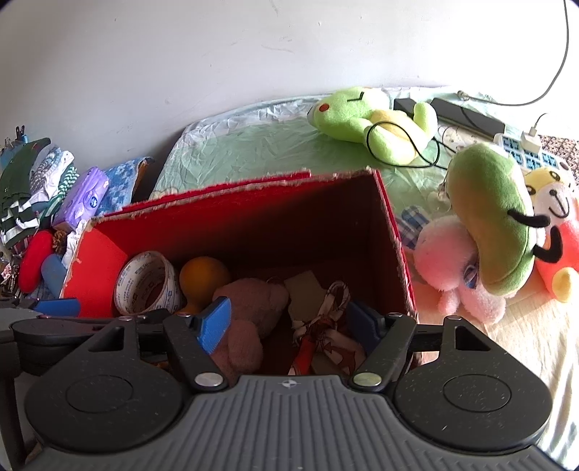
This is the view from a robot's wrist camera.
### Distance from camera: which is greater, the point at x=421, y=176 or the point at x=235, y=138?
point at x=235, y=138

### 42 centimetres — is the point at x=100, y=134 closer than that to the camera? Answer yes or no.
no

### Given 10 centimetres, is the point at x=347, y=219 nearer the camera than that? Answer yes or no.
no

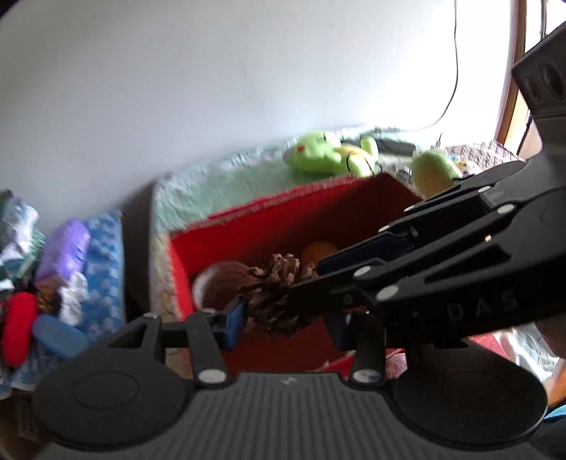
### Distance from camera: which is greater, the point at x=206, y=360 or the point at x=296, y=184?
point at x=296, y=184

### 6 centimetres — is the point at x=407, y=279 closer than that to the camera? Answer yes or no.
no

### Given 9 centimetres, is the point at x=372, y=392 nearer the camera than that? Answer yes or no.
yes

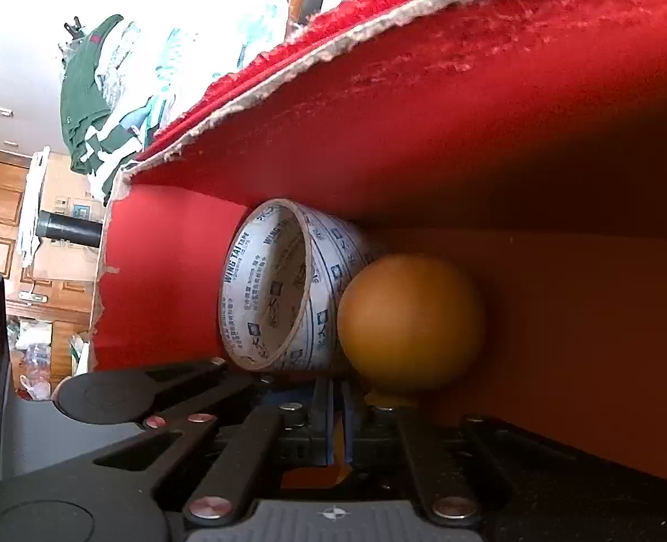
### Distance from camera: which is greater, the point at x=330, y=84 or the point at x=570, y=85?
point at x=330, y=84

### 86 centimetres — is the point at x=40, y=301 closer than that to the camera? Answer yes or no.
no

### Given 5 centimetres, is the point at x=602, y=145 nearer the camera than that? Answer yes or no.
no

